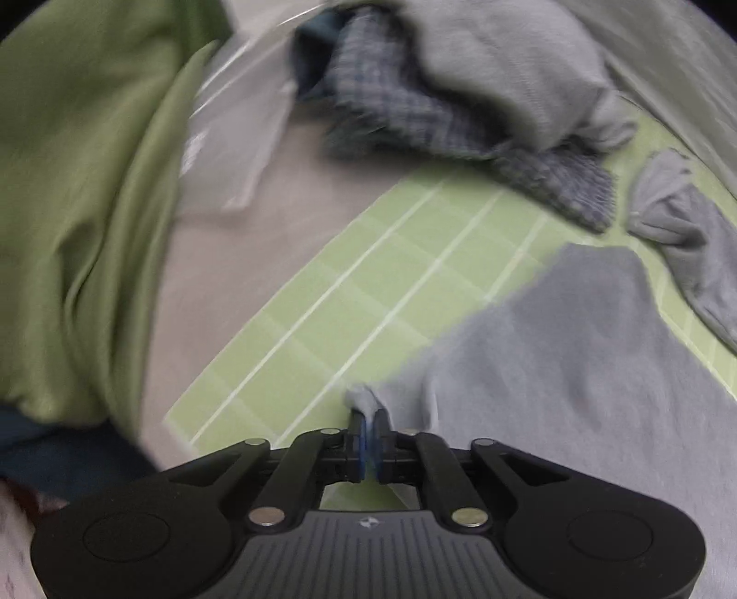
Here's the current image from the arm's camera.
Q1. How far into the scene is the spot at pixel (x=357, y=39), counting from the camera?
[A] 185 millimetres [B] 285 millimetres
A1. A

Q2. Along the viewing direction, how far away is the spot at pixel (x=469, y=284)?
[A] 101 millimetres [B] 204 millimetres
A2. B

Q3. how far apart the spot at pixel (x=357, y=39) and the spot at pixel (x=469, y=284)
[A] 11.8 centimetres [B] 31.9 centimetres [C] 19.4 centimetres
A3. C

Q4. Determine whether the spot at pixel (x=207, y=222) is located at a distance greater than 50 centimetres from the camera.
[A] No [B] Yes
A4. A

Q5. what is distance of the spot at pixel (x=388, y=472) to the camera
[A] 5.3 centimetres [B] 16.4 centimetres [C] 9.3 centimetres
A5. C

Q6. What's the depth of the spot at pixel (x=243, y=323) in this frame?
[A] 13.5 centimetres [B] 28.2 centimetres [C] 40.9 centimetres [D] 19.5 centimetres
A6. D

